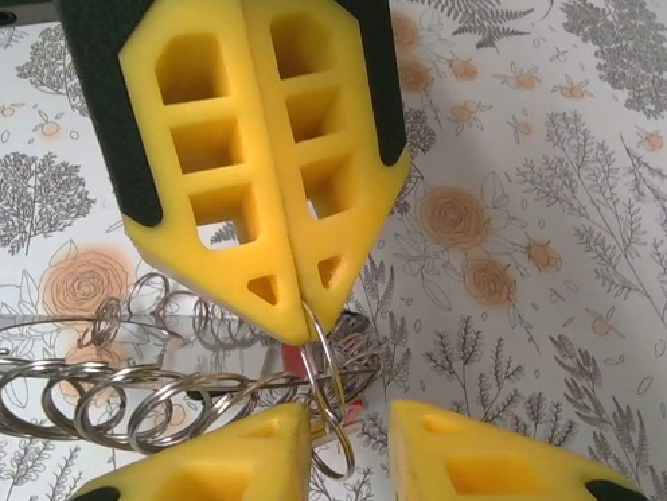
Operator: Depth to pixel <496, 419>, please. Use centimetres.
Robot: Looks like 25.2 centimetres.
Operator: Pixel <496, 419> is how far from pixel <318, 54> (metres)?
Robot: 0.213 metres
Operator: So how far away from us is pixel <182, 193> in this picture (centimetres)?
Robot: Close to 8.4 centimetres.
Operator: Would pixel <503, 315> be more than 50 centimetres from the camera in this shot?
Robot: no
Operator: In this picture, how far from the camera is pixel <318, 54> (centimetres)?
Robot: Somewhere near 9.3 centimetres.
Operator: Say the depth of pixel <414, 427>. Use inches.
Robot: Close to 3.1 inches.
